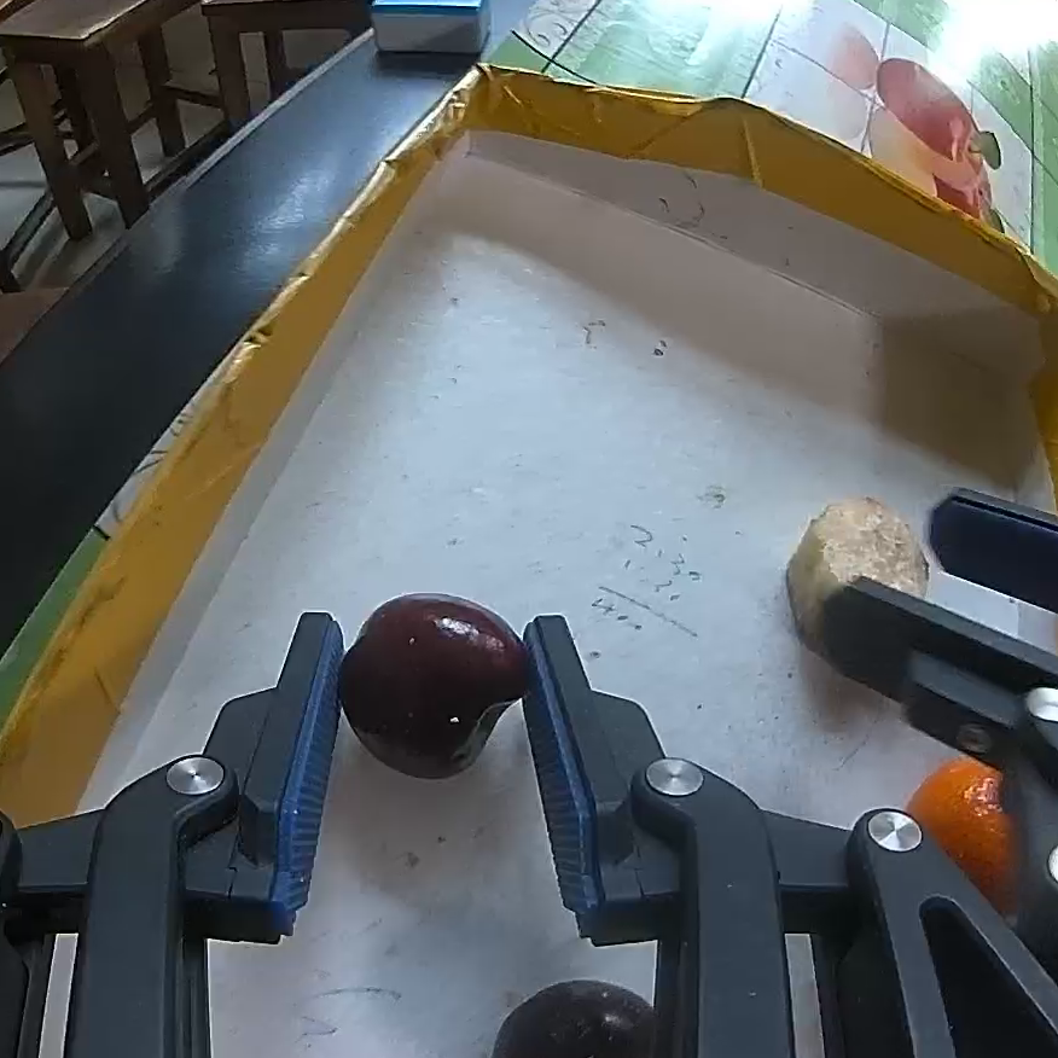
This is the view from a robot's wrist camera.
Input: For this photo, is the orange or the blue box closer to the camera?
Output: orange
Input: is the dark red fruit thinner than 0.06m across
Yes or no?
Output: yes
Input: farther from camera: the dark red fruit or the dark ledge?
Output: dark ledge
